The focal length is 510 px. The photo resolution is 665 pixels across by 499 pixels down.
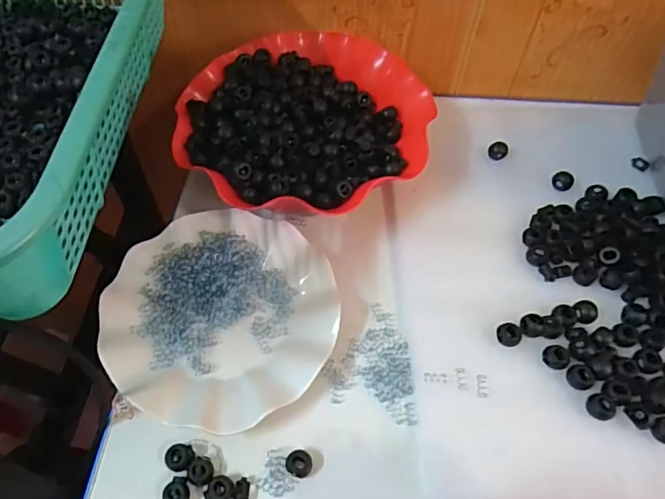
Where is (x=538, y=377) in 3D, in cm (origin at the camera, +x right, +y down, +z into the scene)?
(14.8, 9.3, 38.5)

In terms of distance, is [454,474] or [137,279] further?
[137,279]

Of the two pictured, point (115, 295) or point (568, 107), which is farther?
point (568, 107)

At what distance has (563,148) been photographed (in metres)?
0.52

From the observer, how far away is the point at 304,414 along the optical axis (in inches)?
14.56

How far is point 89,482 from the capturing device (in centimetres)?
34.0

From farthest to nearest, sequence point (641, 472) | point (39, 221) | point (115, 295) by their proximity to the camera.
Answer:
1. point (115, 295)
2. point (641, 472)
3. point (39, 221)

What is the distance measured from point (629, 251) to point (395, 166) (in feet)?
0.66

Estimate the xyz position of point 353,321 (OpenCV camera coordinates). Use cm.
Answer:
(1.6, 5.8, 41.3)

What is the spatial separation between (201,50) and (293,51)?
0.10 meters

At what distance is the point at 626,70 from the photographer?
55.3 cm

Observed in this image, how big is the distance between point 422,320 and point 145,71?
0.30m

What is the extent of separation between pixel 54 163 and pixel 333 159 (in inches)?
9.91

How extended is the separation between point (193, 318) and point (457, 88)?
379 millimetres

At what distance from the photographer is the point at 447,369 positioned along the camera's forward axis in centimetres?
38.3

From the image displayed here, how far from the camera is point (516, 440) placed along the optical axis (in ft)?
1.20

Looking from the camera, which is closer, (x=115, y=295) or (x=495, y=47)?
(x=115, y=295)

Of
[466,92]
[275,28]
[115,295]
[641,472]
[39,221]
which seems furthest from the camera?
[466,92]

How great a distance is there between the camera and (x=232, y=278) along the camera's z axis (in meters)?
0.41

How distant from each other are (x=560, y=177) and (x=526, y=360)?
0.612 ft

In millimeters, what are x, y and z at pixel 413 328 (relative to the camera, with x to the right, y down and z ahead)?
(63, 62, 410)

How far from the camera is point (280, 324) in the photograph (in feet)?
1.33

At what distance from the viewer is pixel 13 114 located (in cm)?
37.0
